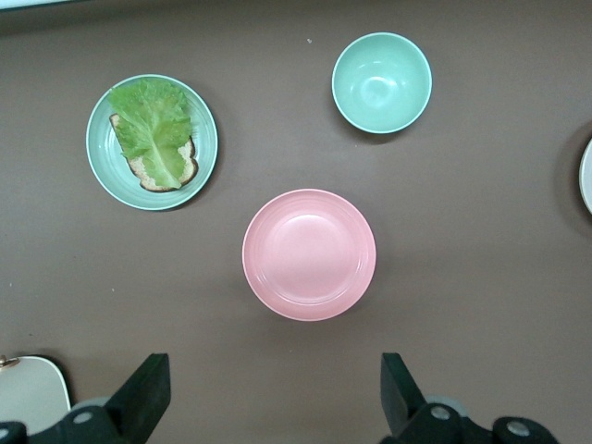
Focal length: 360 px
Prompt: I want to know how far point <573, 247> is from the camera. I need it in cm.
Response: Somewhere near 54 centimeters.

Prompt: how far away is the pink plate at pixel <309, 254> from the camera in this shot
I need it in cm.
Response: Around 55 centimeters.

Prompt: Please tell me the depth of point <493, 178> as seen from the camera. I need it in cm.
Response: It's roughly 54 centimeters from the lens.

